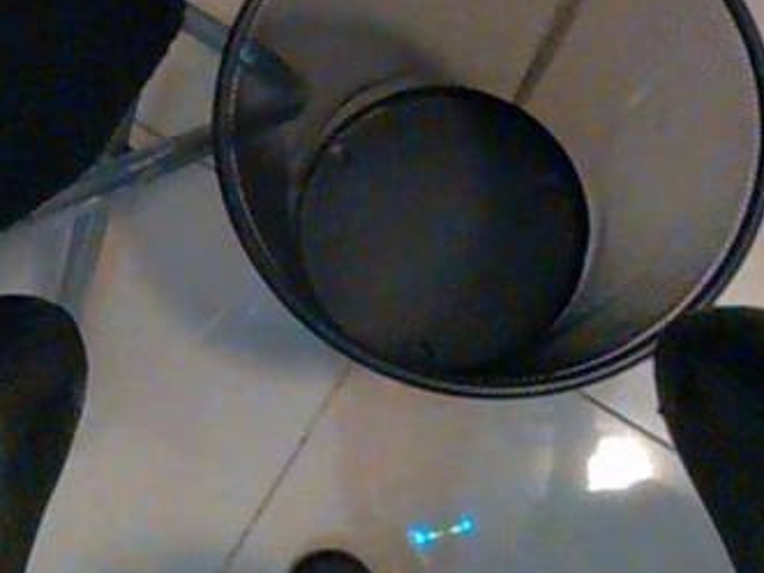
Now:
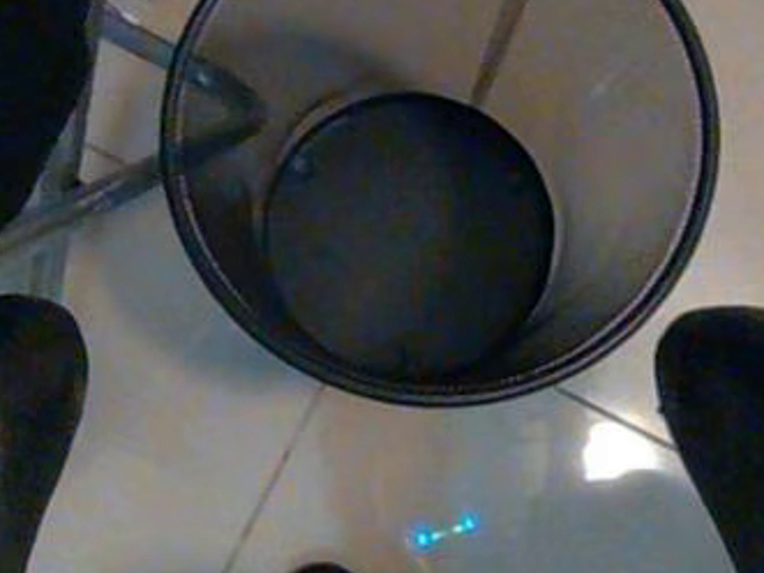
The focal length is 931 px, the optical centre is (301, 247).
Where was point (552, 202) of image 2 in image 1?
[590, 206]
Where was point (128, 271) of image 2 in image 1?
[157, 245]
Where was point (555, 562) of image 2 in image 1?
[564, 567]
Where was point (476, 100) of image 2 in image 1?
[519, 99]
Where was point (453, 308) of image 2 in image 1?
[480, 305]
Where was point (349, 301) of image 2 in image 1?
[377, 291]
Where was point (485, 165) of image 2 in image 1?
[523, 164]
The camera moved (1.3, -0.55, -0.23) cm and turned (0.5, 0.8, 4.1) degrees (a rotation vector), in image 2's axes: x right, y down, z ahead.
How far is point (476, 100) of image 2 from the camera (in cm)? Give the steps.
Match in image 1: (519, 99)
Lens distortion: small
With the camera's turn undone = (519, 99) rotated by (-0.5, -0.8, -4.1) degrees = (494, 93)
Parallax in x = 494 - 476 = 18 px
Pixels from centre = 494 - 301 = 193 px
Depth = (focal length × move right - pixels from centre × move ahead) / parallax = (931 × 1.3 - 193 × (-0.23)) / 18 = (1210.3 - (-44.39)) / 18 = 1254.69 / 18 = 69.7 cm
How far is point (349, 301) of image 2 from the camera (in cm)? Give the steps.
Match in image 1: (377, 291)
Lens distortion: small
With the camera's turn undone = (377, 291) rotated by (-0.5, -0.8, -4.1) degrees = (367, 294)
Parallax in x = 367 - 349 = 18 px
Pixels from centre = 367 - 301 = 66 px
Depth = (focal length × move right - pixels from centre × move ahead) / parallax = (931 × 1.3 - 66 × (-0.23)) / 18 = (1210.3 - (-15.18)) / 18 = 1225.48 / 18 = 68.1 cm
